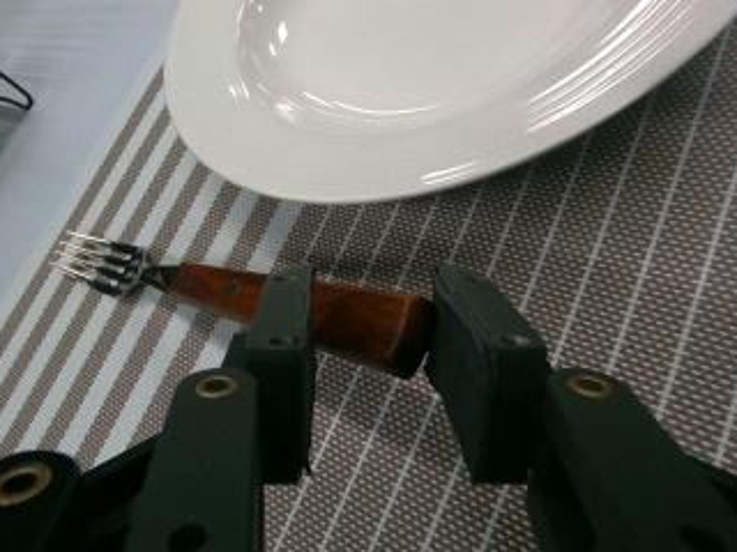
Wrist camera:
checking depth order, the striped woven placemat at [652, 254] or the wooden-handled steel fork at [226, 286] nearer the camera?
the striped woven placemat
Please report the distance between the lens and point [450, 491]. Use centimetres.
13.4 cm
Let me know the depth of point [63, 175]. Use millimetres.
266 mm
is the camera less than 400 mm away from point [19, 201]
yes
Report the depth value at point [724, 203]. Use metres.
0.138 m
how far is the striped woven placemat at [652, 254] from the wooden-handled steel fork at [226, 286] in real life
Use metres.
0.126 m
